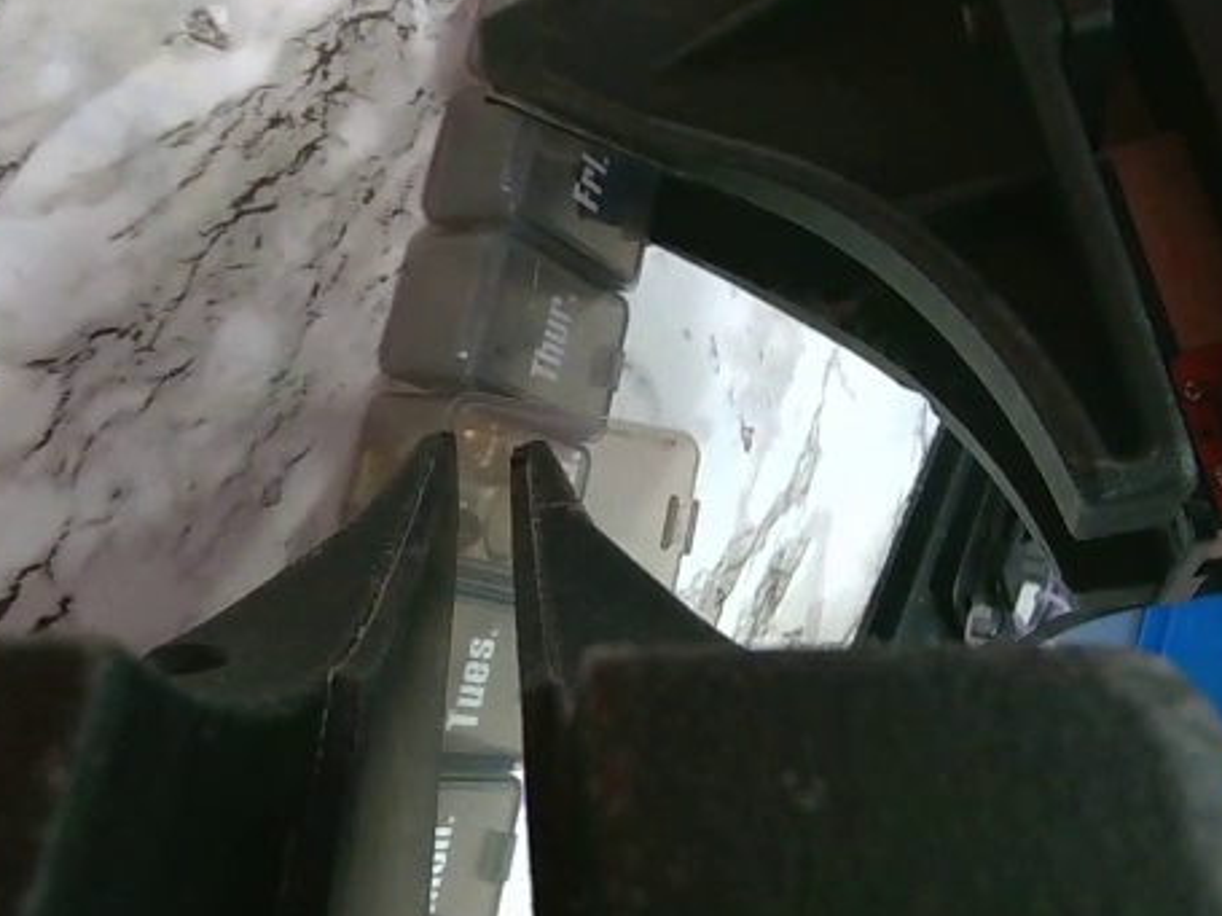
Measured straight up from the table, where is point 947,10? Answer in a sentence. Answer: Relative to the table, the height of point 947,10 is 88mm.
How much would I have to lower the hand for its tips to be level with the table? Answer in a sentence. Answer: The tool tip's height over the table is 35mm.
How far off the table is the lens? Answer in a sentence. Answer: The camera is 134mm above the table.
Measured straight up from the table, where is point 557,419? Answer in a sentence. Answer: Point 557,419 is 23mm above the table.
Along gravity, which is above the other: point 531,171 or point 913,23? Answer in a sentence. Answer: The one that's higher is point 913,23.
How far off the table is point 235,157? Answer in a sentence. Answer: Measured up from the table, point 235,157 is at 0mm.
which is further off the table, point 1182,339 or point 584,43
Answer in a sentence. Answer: The one that's higher is point 1182,339.
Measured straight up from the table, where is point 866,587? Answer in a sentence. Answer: Measured up from the table, point 866,587 is at 0mm.
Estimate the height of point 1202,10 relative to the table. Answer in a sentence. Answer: Relative to the table, the height of point 1202,10 is 117mm.
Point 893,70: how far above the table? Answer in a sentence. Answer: Point 893,70 is 83mm above the table.
